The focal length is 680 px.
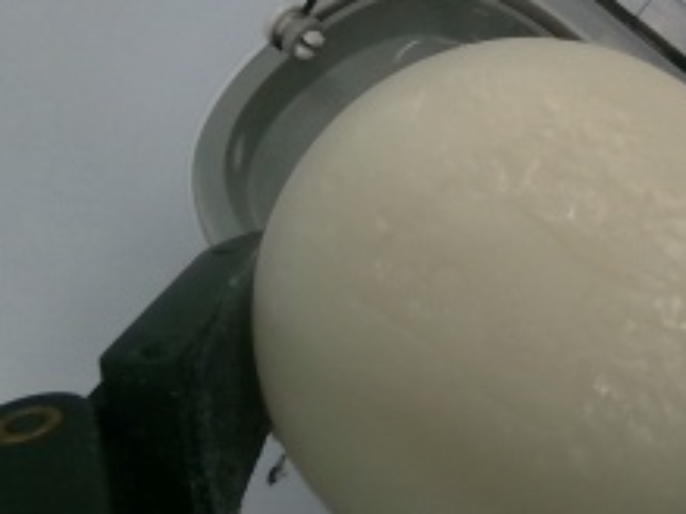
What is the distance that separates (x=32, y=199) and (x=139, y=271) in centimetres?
3.9

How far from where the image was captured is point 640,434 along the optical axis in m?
0.063

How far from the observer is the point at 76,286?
0.647 feet

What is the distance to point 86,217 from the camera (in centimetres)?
20.0

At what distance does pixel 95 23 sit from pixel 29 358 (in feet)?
0.314

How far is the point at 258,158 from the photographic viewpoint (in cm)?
14.1

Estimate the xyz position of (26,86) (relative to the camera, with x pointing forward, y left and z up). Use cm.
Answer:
(21.1, 8.9, 4.9)

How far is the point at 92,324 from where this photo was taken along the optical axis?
7.65 inches

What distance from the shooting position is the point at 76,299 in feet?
0.645

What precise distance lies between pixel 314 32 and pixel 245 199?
35 mm

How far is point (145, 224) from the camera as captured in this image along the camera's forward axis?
0.640 ft

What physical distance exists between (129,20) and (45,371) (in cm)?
10.0

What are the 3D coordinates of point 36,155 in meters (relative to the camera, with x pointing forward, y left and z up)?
(0.207, 0.084, 0.029)

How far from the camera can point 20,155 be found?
0.682 ft

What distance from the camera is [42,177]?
0.673 ft

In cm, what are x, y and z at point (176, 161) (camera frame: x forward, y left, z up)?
(19.5, 4.4, 2.6)
